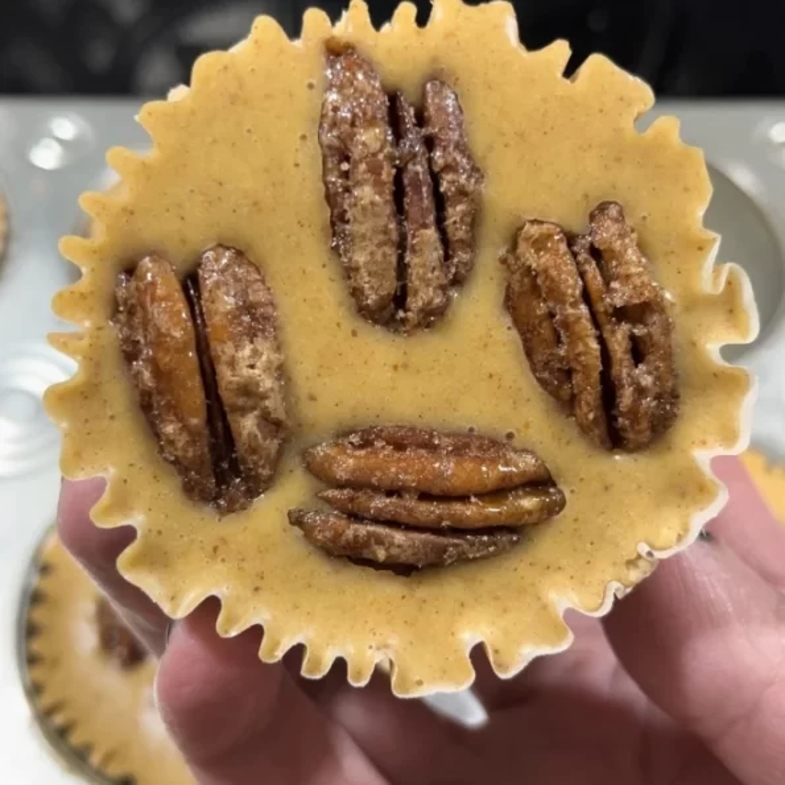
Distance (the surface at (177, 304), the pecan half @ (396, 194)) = 1.0 in
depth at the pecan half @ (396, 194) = 6.1 in
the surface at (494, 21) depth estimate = 6.1 in
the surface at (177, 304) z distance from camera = 5.9 in
